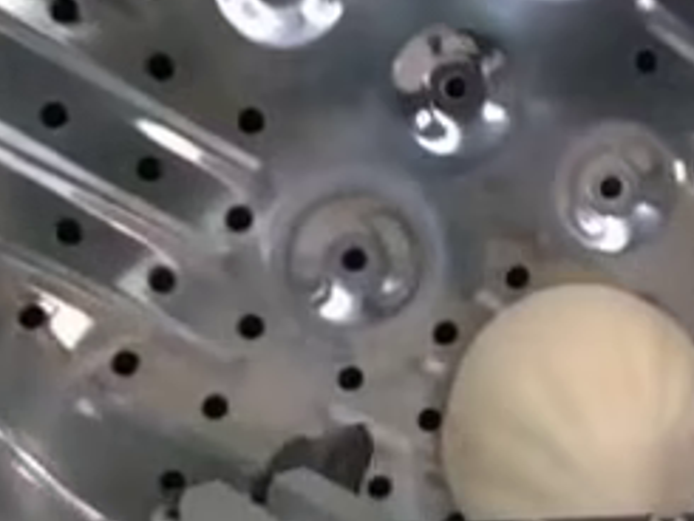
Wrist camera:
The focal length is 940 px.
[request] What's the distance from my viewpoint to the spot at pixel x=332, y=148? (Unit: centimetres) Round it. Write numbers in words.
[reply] Twenty-four centimetres
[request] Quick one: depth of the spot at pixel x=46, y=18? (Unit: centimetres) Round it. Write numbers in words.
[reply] Twenty-three centimetres
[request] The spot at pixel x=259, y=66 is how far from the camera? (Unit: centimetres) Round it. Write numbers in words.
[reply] Twenty-four centimetres
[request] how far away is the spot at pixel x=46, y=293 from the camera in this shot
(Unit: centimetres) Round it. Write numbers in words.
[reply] Twenty-four centimetres
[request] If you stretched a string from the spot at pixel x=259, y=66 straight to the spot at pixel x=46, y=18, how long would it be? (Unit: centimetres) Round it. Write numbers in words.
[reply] Five centimetres
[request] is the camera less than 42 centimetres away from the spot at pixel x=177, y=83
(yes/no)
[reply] Yes
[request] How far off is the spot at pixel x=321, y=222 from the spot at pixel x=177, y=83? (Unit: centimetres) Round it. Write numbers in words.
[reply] Five centimetres
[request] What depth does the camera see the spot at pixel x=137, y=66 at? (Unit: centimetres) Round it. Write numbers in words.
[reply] Twenty-four centimetres
